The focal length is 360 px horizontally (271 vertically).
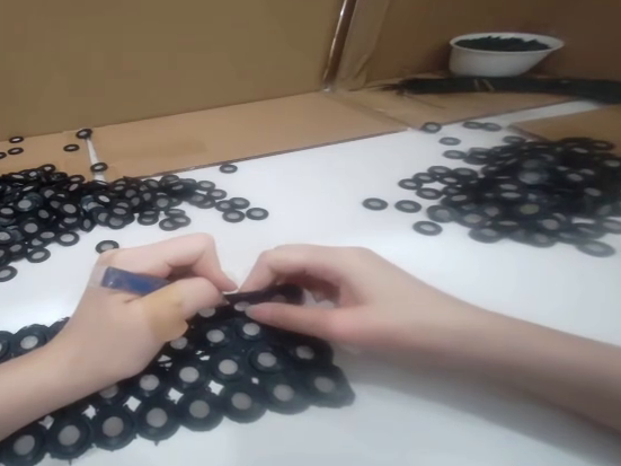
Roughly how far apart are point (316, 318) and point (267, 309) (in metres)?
0.036

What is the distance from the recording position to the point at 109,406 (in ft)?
0.530

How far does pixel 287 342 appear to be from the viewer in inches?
8.63

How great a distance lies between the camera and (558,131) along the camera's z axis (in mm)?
499

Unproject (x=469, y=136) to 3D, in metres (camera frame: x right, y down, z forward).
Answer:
(0.154, -0.135, 0.479)

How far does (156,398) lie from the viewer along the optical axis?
17.2cm

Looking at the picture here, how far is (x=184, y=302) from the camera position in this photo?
0.498 feet

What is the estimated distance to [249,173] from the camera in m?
0.372

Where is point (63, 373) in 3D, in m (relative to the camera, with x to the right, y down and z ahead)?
(-0.103, 0.083, 0.128)

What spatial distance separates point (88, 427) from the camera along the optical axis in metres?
0.150

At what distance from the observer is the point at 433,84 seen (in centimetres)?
58.3

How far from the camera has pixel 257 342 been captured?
0.705ft

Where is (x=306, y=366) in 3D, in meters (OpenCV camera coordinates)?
(-0.003, 0.099, 0.211)
